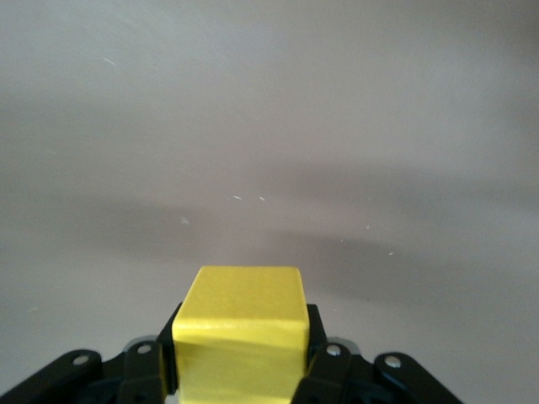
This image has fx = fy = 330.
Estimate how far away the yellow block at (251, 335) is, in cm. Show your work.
Real span ~ 4.9 cm
Endpoints: (173, 335), (307, 335)
Span in the image = 307 - 173 = 134 px
Distance = focal length * real span / span in the image = 330 * 4.9 / 134 = 12.1 cm
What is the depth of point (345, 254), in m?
0.31
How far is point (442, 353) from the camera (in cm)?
34.1
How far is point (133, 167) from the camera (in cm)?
28.7
